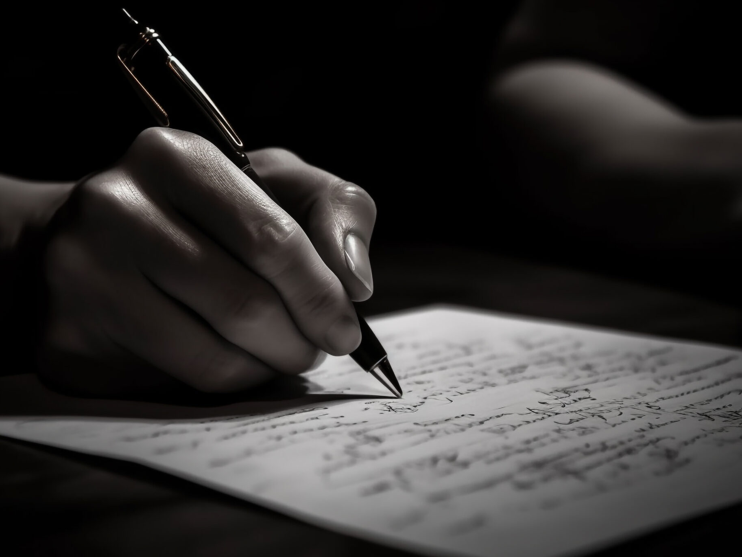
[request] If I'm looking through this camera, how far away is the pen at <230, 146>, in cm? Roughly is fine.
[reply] ~31 centimetres
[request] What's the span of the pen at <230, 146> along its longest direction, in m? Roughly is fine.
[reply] ~0.13 metres
